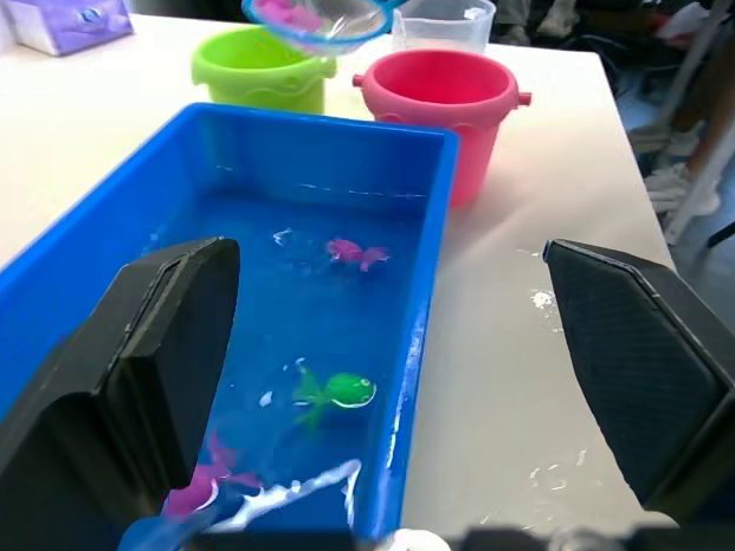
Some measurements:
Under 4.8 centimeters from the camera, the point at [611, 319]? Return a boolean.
False
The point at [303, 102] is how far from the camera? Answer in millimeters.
It's about 348 millimeters away.
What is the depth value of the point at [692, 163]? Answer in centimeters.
It's roughly 126.5 centimeters from the lens.
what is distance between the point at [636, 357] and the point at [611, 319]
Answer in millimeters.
The distance is about 8 millimeters.
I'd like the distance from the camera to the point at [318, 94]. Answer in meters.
Roughly 0.359 meters from the viewpoint.
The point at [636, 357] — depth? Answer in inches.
It's about 2.7 inches away.
